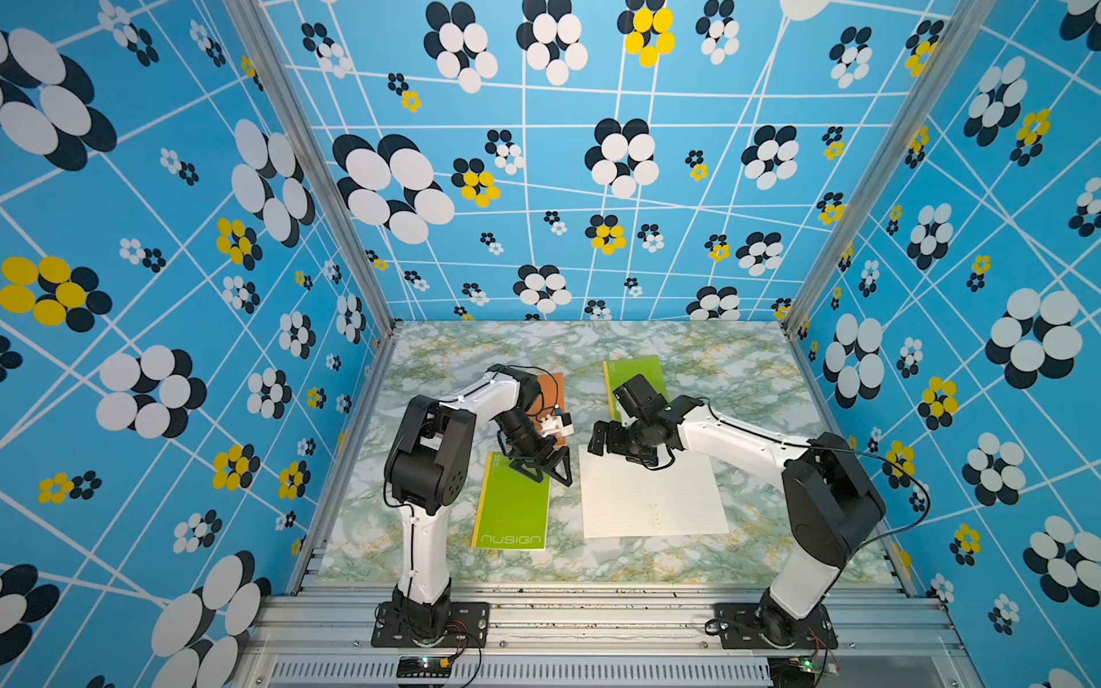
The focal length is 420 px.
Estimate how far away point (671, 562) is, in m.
0.826
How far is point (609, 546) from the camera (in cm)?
84.2
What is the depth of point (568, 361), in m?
1.148
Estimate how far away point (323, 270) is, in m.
0.958
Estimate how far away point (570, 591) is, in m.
0.816
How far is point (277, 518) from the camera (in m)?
0.813
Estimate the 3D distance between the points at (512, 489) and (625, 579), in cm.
28.6
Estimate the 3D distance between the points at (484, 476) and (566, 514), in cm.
19.9
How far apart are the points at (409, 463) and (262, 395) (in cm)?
42.0
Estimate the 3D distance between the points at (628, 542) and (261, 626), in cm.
69.9
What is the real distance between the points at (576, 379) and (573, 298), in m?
0.251
